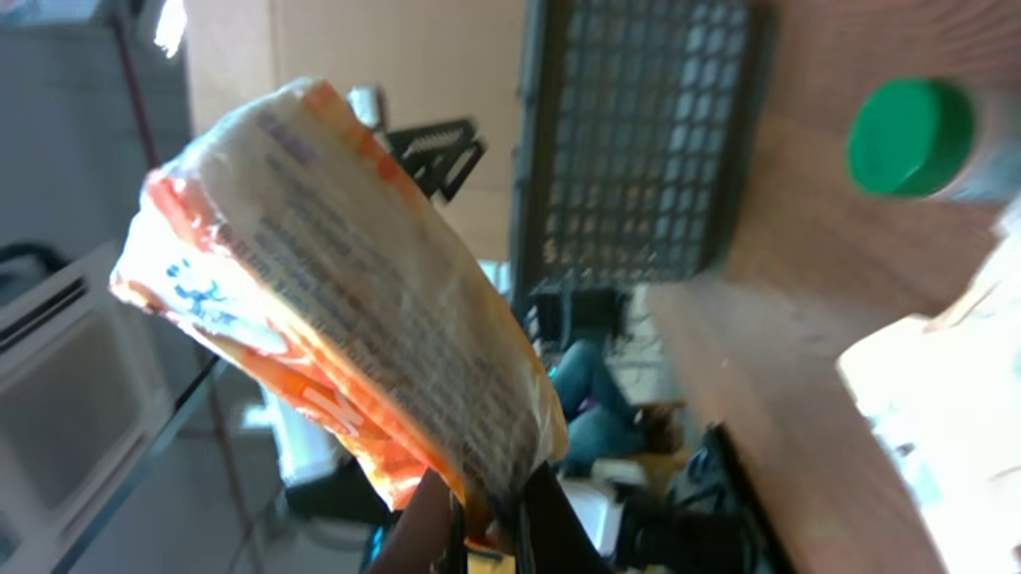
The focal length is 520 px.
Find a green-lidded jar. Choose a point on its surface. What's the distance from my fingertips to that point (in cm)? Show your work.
Where the fingertips would meet: at (504, 474), depth ≈ 9.5 cm
Green-lidded jar: at (934, 144), depth ≈ 26.5 cm
Forward = object depth - fingertip depth = 26.5 - 9.5 = 17.0 cm
Right of the fingertips ≈ 22.1 cm
Down from the fingertips ≈ -10.7 cm
Straight-line distance = √(forward² + right² + down²) = √(17.0² + 22.1² + (-10.7)²) = 29.9 cm
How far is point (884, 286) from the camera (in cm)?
39.6
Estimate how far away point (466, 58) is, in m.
0.965
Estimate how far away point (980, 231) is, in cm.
32.2
